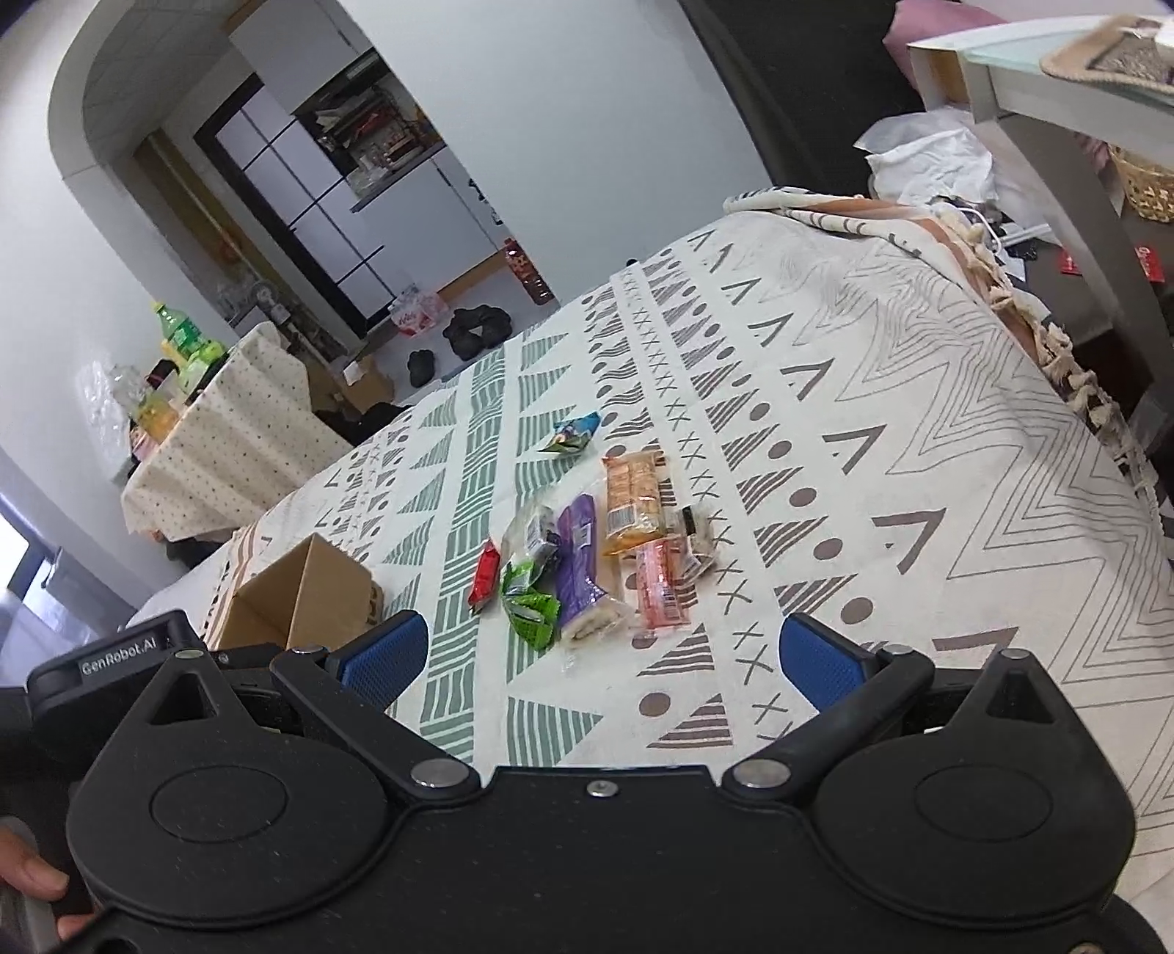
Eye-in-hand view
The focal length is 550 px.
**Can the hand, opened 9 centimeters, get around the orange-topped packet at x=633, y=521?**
Yes.

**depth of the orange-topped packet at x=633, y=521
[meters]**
About 0.366 meters from the camera.

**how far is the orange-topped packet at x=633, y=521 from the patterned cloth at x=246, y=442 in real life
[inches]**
They're about 38.6 inches apart.

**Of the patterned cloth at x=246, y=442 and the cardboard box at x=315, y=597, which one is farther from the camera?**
I'd go with the patterned cloth.

